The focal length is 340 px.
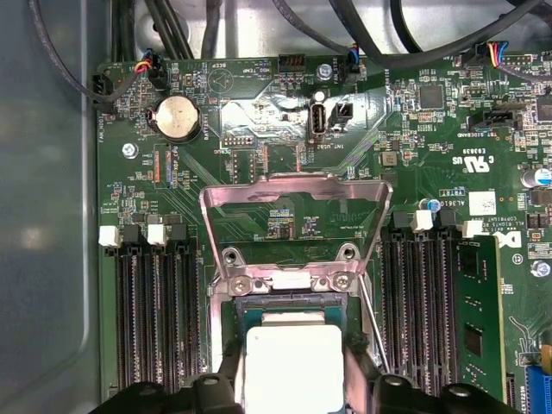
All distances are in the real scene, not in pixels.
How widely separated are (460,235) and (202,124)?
0.428 feet

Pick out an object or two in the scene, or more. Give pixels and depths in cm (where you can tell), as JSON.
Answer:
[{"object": "load plate", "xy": [293, 181]}, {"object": "cpu", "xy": [293, 366], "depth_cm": 13.8}, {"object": "socket", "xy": [260, 305], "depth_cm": 15.7}]

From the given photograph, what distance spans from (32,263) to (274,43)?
0.498 feet

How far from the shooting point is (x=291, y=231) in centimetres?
16.4

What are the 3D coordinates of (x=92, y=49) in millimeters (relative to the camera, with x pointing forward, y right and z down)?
(164, -89, -79)

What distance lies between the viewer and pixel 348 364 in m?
0.135

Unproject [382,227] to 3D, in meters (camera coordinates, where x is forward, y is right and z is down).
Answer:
(0.163, 0.051, 0.007)

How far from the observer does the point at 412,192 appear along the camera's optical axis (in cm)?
16.6

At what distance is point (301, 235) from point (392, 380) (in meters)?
0.079

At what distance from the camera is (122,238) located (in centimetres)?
14.7

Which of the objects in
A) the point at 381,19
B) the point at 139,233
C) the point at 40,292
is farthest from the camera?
the point at 381,19

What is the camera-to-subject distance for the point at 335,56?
0.549 ft

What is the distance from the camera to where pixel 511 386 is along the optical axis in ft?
0.510

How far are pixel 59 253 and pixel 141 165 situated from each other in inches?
2.08

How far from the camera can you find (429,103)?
167mm

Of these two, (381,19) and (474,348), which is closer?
(474,348)

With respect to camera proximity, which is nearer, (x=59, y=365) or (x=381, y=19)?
(x=59, y=365)

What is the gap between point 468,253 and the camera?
14.8 cm
